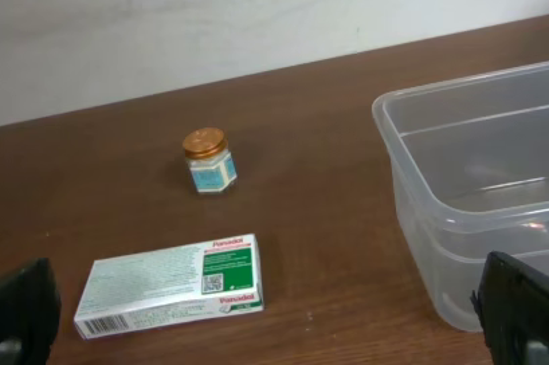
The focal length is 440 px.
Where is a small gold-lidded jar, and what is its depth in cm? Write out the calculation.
Pixel: (207, 145)
Endpoints: (200, 129), (219, 192)
Apparent size = √((219 − 200)² + (192 − 129)²) = 66 px
True size ≈ 6.1 cm
Distance from the camera = focal length × true size / apparent size = 440 × 6.1 / 66 = 40.7 cm
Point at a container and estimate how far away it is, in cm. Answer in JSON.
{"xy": [544, 150], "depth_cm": 32.4}
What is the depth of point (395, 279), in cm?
29.4
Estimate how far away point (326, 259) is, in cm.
31.9
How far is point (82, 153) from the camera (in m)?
0.526
